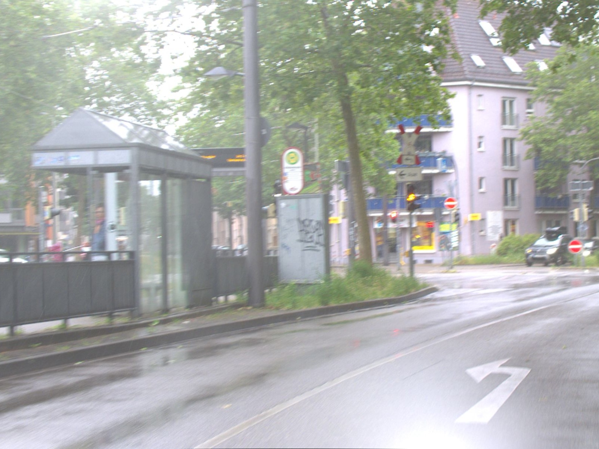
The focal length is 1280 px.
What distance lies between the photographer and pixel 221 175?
75.0 feet

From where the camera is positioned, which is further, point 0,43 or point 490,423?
point 0,43

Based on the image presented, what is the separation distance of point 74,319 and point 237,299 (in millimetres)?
7606

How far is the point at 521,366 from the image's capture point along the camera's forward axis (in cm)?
1289

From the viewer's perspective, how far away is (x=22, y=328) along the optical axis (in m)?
15.1

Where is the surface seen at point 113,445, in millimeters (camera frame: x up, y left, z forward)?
(-1419, 1201, 8277)

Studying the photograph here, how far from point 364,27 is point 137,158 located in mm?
14759

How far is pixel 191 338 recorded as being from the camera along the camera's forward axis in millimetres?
18230

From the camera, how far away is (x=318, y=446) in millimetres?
8167

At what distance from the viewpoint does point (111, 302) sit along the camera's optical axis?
57.3 feet

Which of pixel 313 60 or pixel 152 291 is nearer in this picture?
pixel 152 291

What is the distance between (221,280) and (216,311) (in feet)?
3.29

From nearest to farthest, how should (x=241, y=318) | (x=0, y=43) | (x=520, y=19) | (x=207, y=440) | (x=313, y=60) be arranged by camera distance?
1. (x=207, y=440)
2. (x=241, y=318)
3. (x=520, y=19)
4. (x=313, y=60)
5. (x=0, y=43)

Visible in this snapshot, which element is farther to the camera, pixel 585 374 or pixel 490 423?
pixel 585 374

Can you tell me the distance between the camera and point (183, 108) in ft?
261

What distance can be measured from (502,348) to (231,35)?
19.4 m

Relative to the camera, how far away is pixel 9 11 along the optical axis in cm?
4802

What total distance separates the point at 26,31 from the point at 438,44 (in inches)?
774

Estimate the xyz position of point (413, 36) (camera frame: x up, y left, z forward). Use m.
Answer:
(4.94, -3.02, 33.97)

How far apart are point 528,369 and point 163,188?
27.3 ft

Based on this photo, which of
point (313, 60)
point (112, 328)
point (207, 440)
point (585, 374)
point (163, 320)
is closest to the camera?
point (207, 440)

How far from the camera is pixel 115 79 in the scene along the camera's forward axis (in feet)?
250

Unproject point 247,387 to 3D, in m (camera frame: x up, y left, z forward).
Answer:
(-1.45, 0.47, 11.48)
